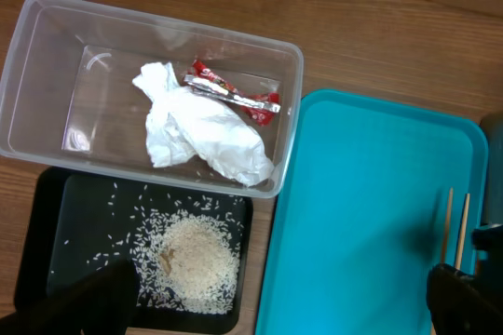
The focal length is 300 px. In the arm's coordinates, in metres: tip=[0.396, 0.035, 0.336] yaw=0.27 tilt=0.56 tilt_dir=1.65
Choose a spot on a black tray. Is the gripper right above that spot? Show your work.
Black tray: pixel (73, 218)
Where the gripper would land: (255, 213)
Error right in the picture: about -0.246 m
Error up in the picture: about -0.009 m
Picture right, in the arm's axes = (cos(yaw), sin(yaw)) = (cos(0.27), sin(0.27)) = (0.964, 0.267)
Picture up, in the arm's axes = (-sin(yaw), cos(yaw)) = (-0.267, 0.964)
Move = error right * picture right + error up * picture up = -0.246 * (0.964, 0.267) + (-0.009) * (-0.267, 0.964) = (-0.235, -0.074) m
New position = tip + move = (0.396, 0.035) + (-0.235, -0.074) = (0.161, -0.039) m
Distance to move = sqrt((-0.235)^2 + (-0.074)^2) = 0.246 m
Lined up (within 0.02 m)? 0.246 >= 0.02, so no
